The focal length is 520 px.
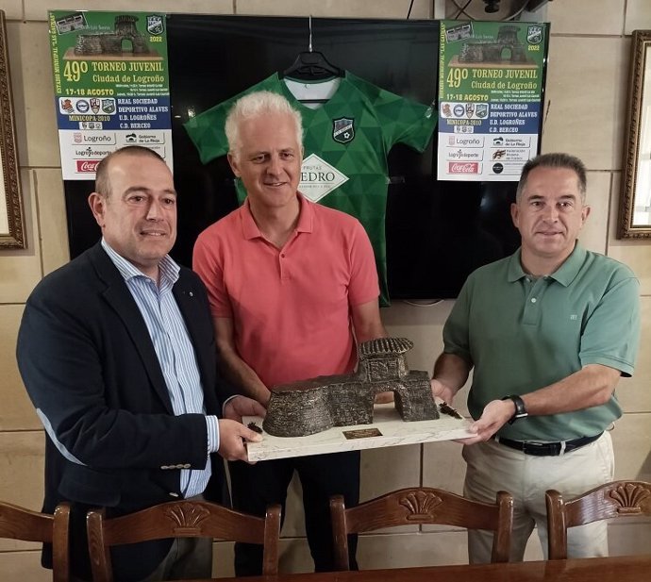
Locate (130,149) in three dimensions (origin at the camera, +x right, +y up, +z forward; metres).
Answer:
(-0.52, 0.38, 1.38)

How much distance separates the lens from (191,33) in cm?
193

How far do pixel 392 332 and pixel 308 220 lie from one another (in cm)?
74

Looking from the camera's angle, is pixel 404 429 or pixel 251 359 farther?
pixel 251 359

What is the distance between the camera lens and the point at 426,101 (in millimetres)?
2051

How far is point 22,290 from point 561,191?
201 centimetres

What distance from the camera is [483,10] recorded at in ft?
6.84

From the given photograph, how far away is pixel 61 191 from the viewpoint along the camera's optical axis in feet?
6.70

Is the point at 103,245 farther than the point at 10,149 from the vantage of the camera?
No

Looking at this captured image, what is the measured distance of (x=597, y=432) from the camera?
161cm

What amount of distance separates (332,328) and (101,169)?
2.78 feet

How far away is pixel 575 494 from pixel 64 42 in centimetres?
232

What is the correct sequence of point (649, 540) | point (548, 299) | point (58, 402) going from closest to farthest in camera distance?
point (58, 402), point (548, 299), point (649, 540)

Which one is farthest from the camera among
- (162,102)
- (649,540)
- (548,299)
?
(649,540)

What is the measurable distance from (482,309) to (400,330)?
1.98 ft

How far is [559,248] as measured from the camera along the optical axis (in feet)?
5.10

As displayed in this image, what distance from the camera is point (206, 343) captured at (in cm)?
151

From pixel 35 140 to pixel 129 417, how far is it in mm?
1319

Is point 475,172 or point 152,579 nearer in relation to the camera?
point 152,579

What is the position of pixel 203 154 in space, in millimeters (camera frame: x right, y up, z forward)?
(-471, 528, 2012)

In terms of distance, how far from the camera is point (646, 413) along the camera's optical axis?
238 centimetres

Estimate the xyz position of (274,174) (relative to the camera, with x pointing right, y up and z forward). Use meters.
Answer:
(-0.16, 0.37, 1.64)

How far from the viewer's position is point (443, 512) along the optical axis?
4.49 feet
